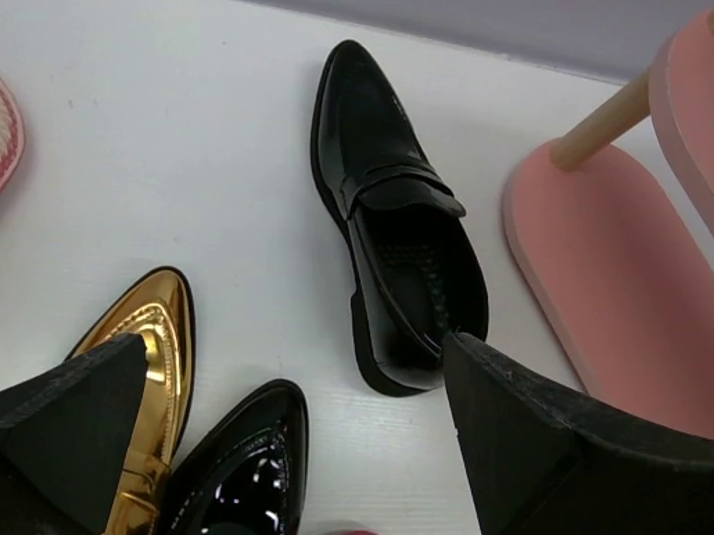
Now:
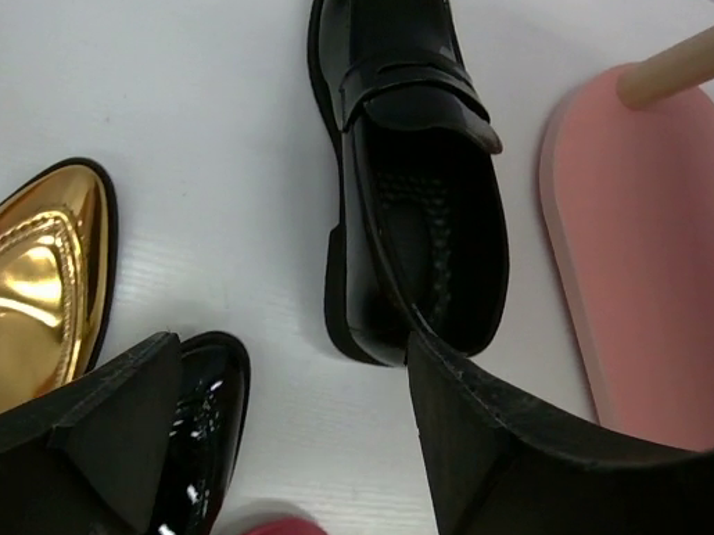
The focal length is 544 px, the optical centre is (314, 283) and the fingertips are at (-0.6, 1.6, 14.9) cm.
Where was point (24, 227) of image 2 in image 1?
[132, 318]
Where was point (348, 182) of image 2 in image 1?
[358, 255]
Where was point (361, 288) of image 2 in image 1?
[382, 332]
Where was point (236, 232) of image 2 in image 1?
[279, 307]
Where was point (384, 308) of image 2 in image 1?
[402, 341]
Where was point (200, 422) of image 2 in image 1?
[276, 449]
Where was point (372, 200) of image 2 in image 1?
[378, 266]
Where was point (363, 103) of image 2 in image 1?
[359, 196]
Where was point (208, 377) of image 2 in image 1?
[276, 416]
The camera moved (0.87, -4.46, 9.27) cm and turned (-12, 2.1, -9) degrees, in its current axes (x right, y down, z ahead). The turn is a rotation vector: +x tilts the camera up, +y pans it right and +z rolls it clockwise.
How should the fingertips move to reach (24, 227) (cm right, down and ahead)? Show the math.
In image 1: (132, 318)
Lens distortion: small
Without the rotation = (132, 318) rotated by (12, -2.1, 9) degrees = (113, 172)
Parallax in x = 113 - 24 = 89 px
Pixels from centre = 113 - 314 = -201 px
Depth = (focal length × move right - pixels from centre × move ahead) / parallax = (544 × 0.87 - (-201) × 9.27) / 89 = (473.28 - (-1863.27)) / 89 = 2336.55 / 89 = 26.3 cm
Right of the camera = (x - centre x) × depth / focal length = (24 - 314) × 26.3 / 544 = -14.0 cm
Down from the camera = (y - centre y) × depth / focal length = (227 - 283) × 26.3 / 544 = -2.7 cm
Offset = (right, down, depth) - fingertips = (-14.0, -2.7, 26.3) - (-0.6, 1.6, 14.9) = (-13.4, -4.3, 11.4) cm
Would the fingertips close on that exact spot? no
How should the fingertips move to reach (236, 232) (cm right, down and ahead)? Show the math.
In image 1: (279, 307)
Lens distortion: small
Without the rotation = (279, 307) rotated by (12, -2.1, 9) degrees = (264, 185)
Parallax in y = 185 - 232 = -47 px
Pixels from centre = 185 - 283 = -98 px
Depth = (focal length × move down - pixels from centre × move ahead) / parallax = (544 × (-4.46) - (-98) × 9.27) / (-47) = (-2426.24 - (-908.46)) / (-47) = -1517.78 / (-47) = 32.3 cm
Right of the camera = (x - centre x) × depth / focal length = (236 - 314) × 32.3 / 544 = -4.6 cm
Down from the camera = (y - centre y) × depth / focal length = (232 - 283) × 32.3 / 544 = -3.0 cm
Offset = (right, down, depth) - fingertips = (-4.6, -3.0, 32.3) - (-0.6, 1.6, 14.9) = (-4.0, -4.6, 17.4) cm
Would the fingertips close on that exact spot? no
